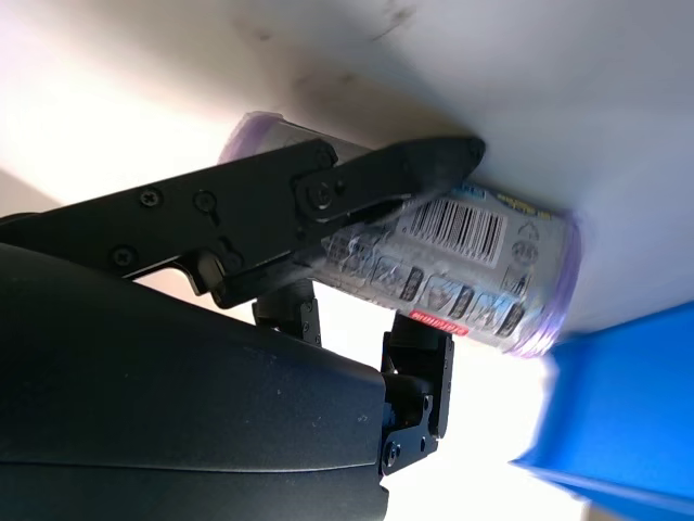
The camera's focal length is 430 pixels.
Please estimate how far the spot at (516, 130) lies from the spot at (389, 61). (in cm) 3.9
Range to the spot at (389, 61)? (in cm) 10.6
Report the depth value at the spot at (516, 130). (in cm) 11.5
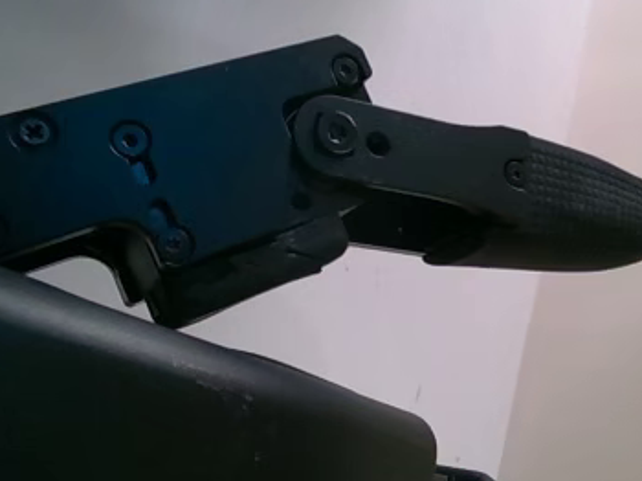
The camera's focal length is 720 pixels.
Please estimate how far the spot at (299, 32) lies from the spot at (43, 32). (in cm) 10.0
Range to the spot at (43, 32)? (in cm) 18.8
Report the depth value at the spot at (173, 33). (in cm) 21.8
